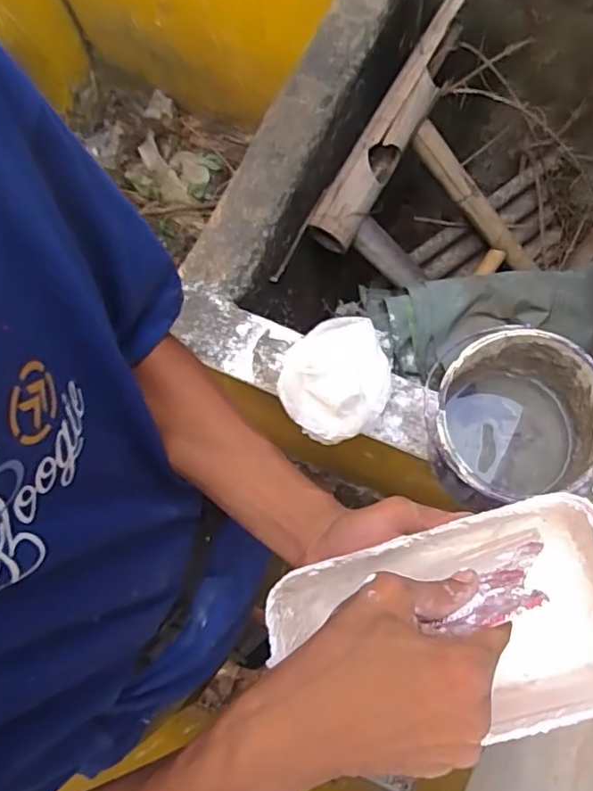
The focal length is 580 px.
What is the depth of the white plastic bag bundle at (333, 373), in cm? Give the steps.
Edges: (333, 318), (333, 445)
True span ≈ 16.8 cm
Span in the image = 445 − 318 = 127 px
Distance = focal length × true span / span in the image = 580 × 16.8 / 127 = 76.7 cm
